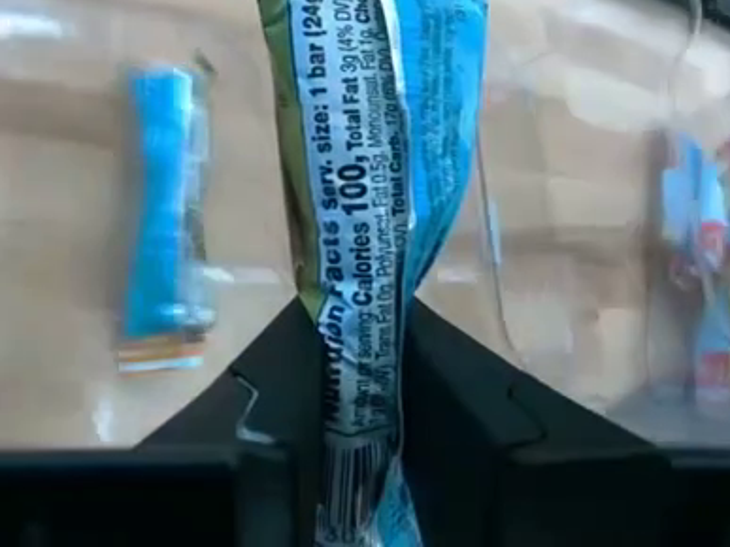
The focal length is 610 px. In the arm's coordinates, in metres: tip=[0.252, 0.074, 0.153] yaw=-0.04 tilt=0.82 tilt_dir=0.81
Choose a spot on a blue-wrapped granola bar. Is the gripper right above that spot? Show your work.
Blue-wrapped granola bar: at (374, 151)
Going straight down, the gripper lands at: (88, 340)
Error right in the picture: about -0.017 m, after correcting for the viewing angle (in raw pixels, the point is right of the landing spot)
Error up in the picture: about 0.021 m
Picture right, in the arm's axes = (cos(yaw), sin(yaw)) = (cos(-0.04), sin(-0.04)) = (0.999, -0.040)
Picture up, in the arm's axes = (-sin(yaw), cos(yaw)) = (0.040, 0.999)
Move = error right * picture right + error up * picture up = -0.017 * (0.999, -0.040) + 0.021 * (0.040, 0.999) = (-0.016, 0.022) m
New position = tip + move = (0.252, 0.074) + (-0.016, 0.022) = (0.236, 0.096) m
Length of the move = sqrt((-0.016)^2 + 0.022^2) = 0.027 m
Lined up (within 0.02 m)? 0.027 >= 0.02, so no
